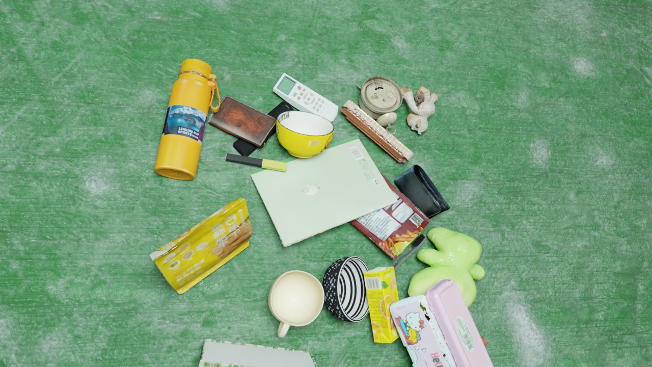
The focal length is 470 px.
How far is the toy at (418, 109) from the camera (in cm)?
105.1
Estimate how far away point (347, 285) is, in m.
0.858
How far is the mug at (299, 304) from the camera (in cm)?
85.4
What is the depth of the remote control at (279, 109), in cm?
97.3
